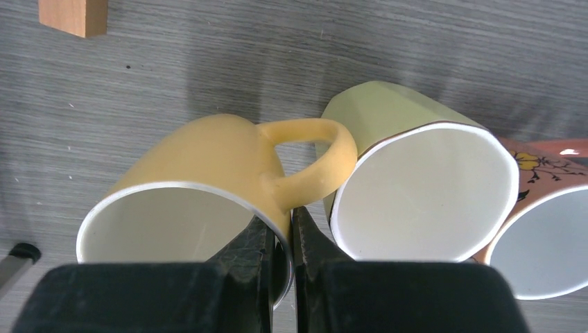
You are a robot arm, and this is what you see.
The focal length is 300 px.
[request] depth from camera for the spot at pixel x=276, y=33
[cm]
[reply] It's about 19.8cm away.
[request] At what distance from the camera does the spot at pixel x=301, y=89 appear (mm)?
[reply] Close to 217mm.
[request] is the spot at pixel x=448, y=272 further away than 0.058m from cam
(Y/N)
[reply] N
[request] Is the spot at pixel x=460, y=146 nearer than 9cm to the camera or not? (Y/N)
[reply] N
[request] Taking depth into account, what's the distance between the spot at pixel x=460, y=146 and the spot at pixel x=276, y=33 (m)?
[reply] Just about 0.132m.
